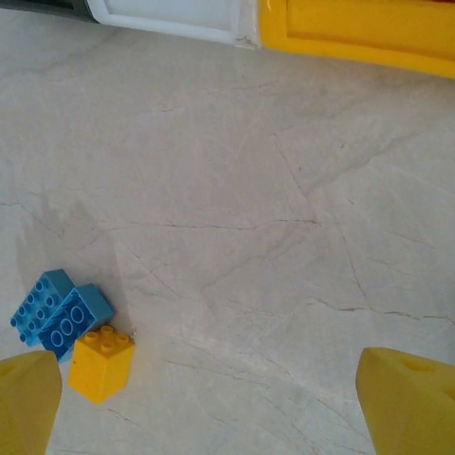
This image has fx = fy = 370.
Measured sideways from the fingers, the position of the yellow-orange lego at pixel 103,353 is 3 in to the left.
The axial distance from the jaws to the blue lego at pixel 55,284 is 7 in.
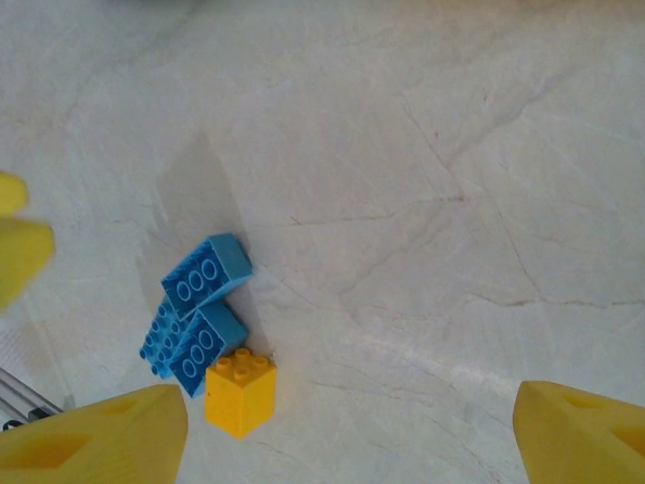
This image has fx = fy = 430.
Measured sideways from the fingers, the position of the flipped blue brick at pixel 218,265 is 3 in to the left.
The axial distance from the jaws to the yellow-orange lego at pixel 242,381 is 5 in.
